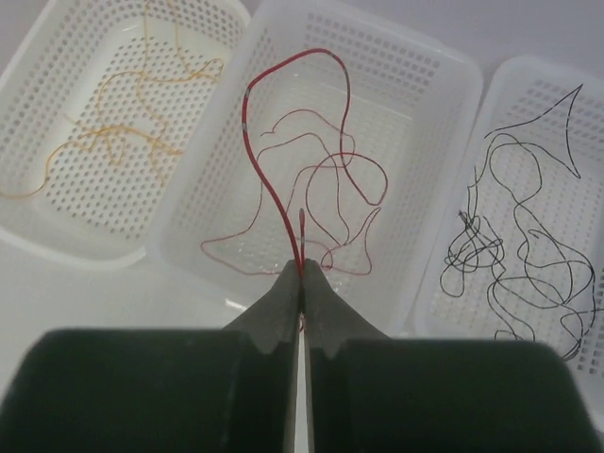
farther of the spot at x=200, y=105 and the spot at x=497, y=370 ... The spot at x=200, y=105
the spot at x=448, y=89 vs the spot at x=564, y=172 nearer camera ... The spot at x=448, y=89
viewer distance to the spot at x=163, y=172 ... 47.2 cm
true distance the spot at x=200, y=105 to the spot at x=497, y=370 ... 51.9 cm
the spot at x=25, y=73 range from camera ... 42.1 cm
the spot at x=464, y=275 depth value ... 46.1 cm
